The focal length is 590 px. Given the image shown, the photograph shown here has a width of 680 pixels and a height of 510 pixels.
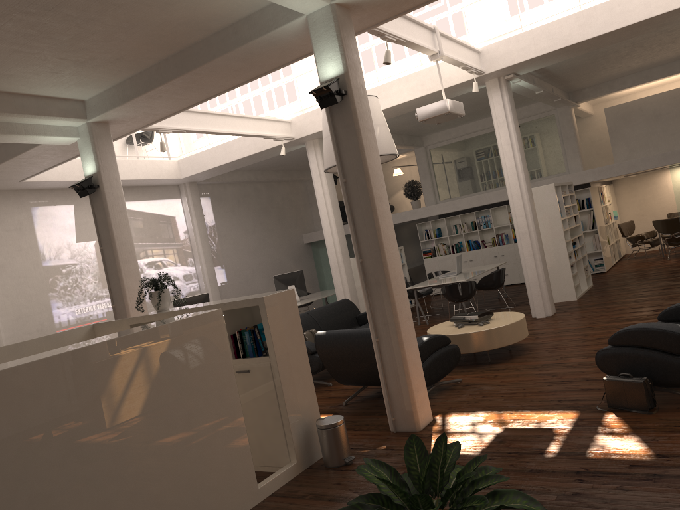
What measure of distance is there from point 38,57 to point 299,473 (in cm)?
592

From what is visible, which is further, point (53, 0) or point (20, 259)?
point (20, 259)

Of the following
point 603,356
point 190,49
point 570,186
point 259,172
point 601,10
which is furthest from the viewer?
point 259,172

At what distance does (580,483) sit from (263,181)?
55.3ft

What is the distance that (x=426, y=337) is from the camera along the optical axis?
809 cm

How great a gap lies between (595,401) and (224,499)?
4143 mm

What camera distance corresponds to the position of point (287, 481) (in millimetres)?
6054

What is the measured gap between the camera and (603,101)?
20.1 m

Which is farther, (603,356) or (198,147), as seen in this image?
(198,147)

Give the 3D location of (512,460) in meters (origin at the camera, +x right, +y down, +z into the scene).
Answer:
(1.61, 1.91, 5.47)

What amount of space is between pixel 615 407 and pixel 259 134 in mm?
9258

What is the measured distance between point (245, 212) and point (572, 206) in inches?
403

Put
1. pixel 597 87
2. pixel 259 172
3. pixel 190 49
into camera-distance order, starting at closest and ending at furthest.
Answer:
pixel 190 49
pixel 597 87
pixel 259 172

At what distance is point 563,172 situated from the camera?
1777cm

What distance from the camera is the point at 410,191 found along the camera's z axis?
20995 millimetres

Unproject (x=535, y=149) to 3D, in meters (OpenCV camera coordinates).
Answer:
(6.02, -3.26, 18.14)

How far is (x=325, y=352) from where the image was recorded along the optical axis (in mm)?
8305

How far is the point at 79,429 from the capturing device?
4322 millimetres

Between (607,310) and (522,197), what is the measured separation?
109 inches

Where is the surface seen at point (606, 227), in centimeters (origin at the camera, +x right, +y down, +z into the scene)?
(819, -85, 1809)

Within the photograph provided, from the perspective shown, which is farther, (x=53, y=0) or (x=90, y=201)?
(x=90, y=201)

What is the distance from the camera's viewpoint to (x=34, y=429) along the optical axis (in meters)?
4.06

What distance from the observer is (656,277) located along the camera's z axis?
14.2 metres
